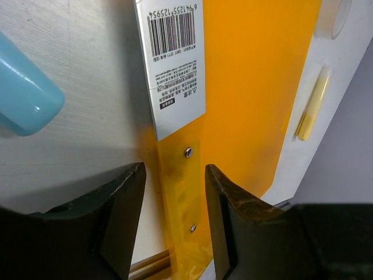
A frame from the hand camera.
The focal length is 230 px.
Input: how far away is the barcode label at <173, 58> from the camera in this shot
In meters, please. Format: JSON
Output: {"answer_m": 0.113}
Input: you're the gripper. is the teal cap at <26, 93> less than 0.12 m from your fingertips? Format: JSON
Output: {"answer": true}
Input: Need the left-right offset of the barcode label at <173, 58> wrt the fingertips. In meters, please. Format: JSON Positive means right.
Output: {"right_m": 0.001}
